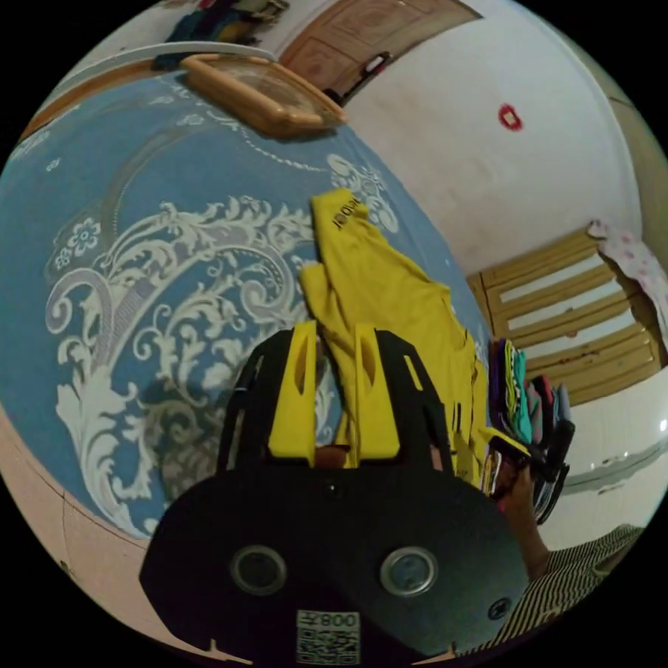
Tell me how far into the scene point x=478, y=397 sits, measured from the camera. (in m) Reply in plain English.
Relative to the camera, point x=478, y=397 sits at a depth of 0.702 m.
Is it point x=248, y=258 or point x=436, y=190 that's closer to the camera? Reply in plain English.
Of point x=248, y=258 and point x=436, y=190, the shallower in depth is point x=248, y=258.
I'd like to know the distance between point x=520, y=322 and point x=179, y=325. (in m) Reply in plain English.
The distance of point x=520, y=322 from point x=179, y=325 is about 3.099 m.
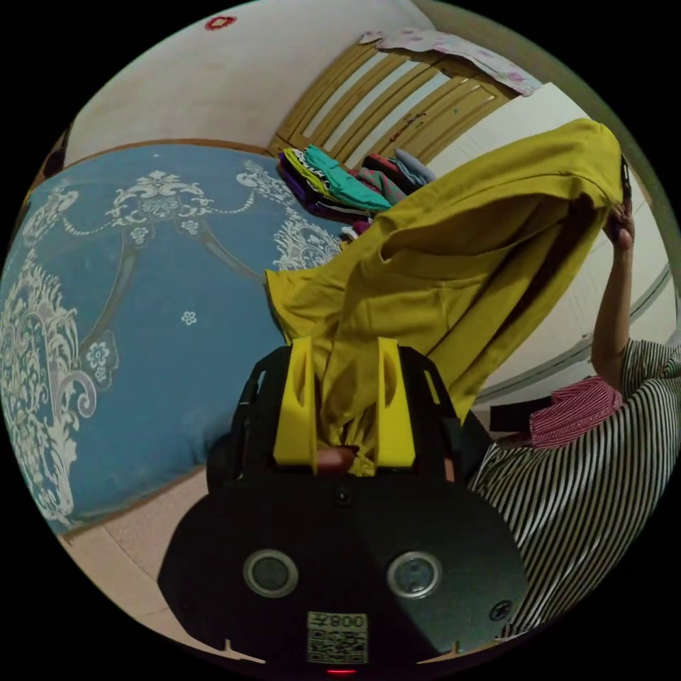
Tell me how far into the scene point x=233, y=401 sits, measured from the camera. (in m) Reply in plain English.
Relative to the camera, point x=233, y=401 sits at a depth of 0.326 m.
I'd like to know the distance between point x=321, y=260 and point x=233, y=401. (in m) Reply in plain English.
The distance of point x=321, y=260 from point x=233, y=401 is about 0.565 m.
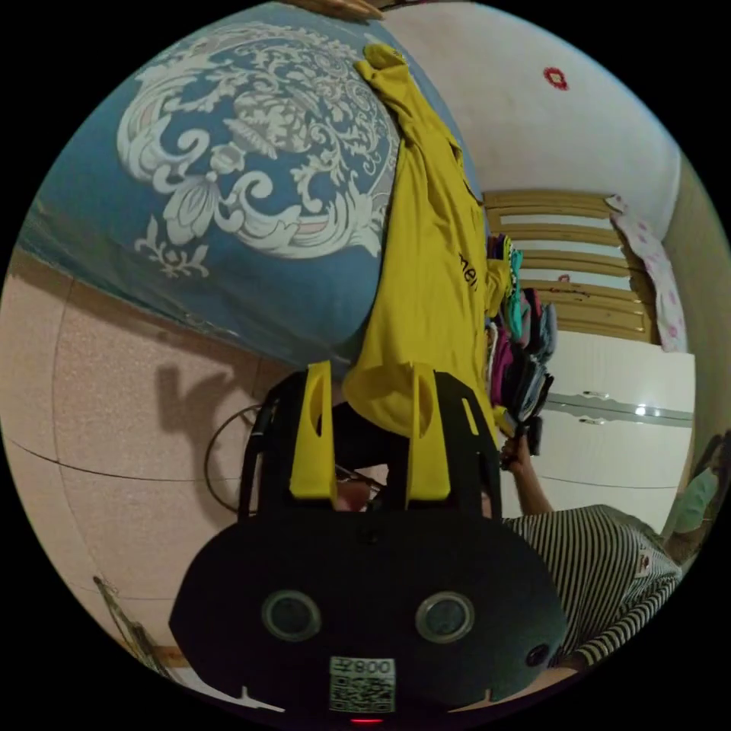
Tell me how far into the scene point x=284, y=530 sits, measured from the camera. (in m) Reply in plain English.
Relative to the camera, point x=284, y=530 sits at a depth of 0.046 m.
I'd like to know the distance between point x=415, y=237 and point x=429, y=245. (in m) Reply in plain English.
The distance of point x=415, y=237 from point x=429, y=245 is about 0.103 m.
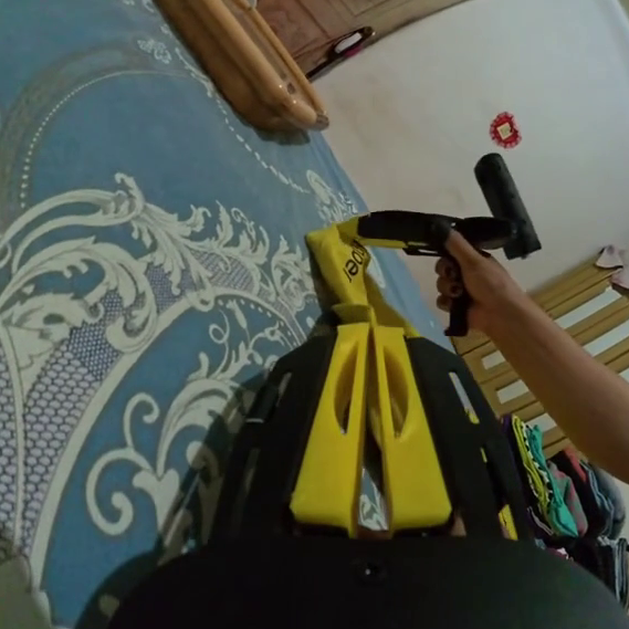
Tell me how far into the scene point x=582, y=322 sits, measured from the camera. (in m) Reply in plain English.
Relative to the camera, point x=582, y=322 sits at a depth of 2.379 m.
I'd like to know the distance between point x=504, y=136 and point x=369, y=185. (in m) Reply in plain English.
The distance of point x=504, y=136 from point x=369, y=185 is about 1.392 m.
